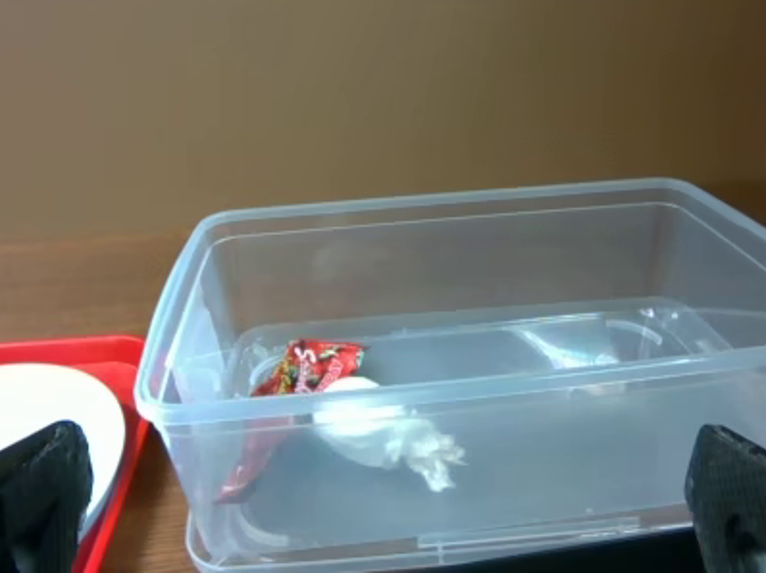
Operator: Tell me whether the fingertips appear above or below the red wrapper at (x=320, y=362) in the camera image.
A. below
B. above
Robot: A
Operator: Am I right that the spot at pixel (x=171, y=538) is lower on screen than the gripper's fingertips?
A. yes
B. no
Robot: A
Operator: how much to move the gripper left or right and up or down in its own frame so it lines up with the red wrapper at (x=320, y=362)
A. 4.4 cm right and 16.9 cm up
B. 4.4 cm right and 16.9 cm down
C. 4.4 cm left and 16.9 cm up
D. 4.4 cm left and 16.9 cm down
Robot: D
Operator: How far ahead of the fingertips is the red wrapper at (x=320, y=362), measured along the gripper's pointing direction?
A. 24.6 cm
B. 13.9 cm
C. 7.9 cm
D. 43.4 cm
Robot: A
